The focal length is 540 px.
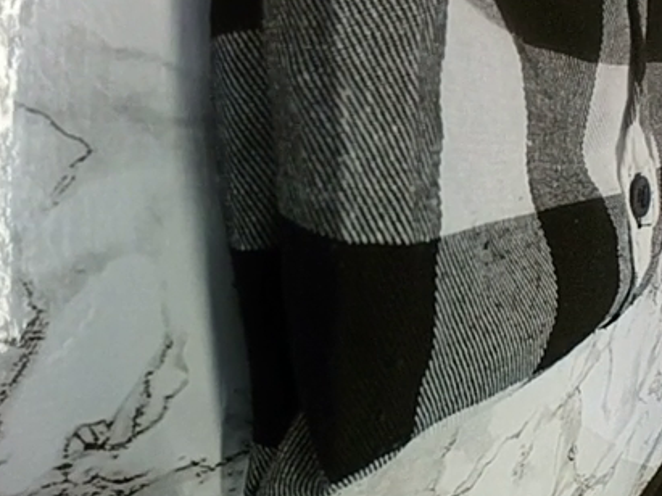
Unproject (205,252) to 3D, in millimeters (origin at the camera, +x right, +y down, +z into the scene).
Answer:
(-22, 1, 94)

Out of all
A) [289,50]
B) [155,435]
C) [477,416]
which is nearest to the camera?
[289,50]

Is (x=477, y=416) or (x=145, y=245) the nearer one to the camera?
(x=145, y=245)

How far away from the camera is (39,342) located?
7.4 centimetres

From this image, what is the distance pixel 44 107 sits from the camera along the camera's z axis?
2.83 inches

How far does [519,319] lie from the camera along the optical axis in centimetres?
10.3

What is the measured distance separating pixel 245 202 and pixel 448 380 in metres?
0.048

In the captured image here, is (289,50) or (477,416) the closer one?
(289,50)

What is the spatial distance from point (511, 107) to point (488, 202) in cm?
2.1

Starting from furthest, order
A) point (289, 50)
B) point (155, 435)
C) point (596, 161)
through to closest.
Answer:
point (596, 161)
point (155, 435)
point (289, 50)

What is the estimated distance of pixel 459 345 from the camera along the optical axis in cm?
9.4

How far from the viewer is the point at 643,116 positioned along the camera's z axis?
5.69 inches

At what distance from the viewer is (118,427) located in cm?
8.4

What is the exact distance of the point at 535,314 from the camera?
10.7cm

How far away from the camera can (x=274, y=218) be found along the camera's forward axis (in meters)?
0.086

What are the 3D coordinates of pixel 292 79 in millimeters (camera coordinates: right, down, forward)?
(-5, -22, 70)

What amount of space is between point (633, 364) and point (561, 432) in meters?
0.110

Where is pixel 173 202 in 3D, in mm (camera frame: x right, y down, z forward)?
(-26, -8, 89)

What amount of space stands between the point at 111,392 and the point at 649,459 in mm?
473

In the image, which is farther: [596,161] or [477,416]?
[477,416]

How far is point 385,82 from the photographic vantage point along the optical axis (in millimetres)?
69

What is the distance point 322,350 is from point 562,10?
97 mm
